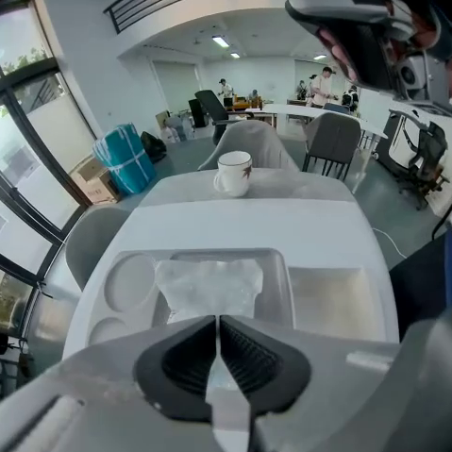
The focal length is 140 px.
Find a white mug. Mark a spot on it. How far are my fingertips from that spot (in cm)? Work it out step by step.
Where the fingertips would meet: pixel (223, 309), depth ≈ 11.0 cm
White mug: pixel (234, 174), depth ≈ 27.4 cm
Ahead = object depth - fingertip depth = 27.4 - 11.0 = 16.4 cm
Right of the fingertips ≈ 3.5 cm
Down from the fingertips ≈ -19.8 cm
Total distance = √(ahead² + right² + down²) = √(16.4² + 3.5² + (-19.8)²) = 25.9 cm
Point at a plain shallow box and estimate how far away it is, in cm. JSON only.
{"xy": [336, 300], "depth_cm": 17.2}
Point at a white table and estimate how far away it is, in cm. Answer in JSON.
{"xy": [266, 220], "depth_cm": 27.6}
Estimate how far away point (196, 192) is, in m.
0.374
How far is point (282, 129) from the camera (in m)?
2.646
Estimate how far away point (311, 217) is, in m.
0.261
